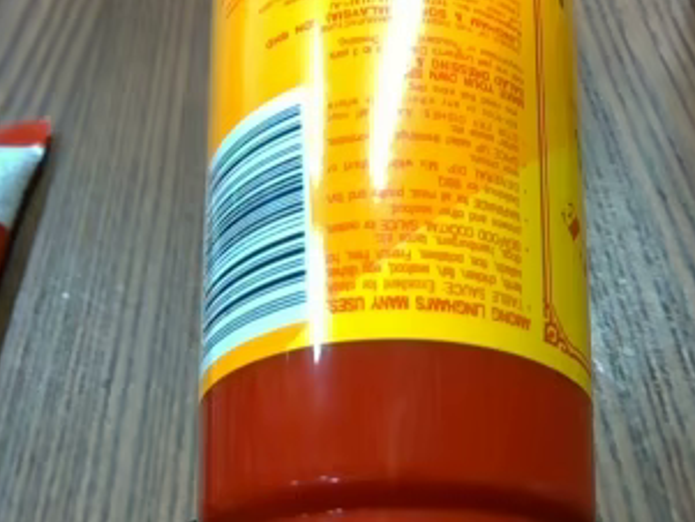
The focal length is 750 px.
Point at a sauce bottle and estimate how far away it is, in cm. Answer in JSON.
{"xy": [398, 470], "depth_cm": 6.8}
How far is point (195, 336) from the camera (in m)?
0.132
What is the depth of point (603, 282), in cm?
12.9
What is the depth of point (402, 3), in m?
0.086
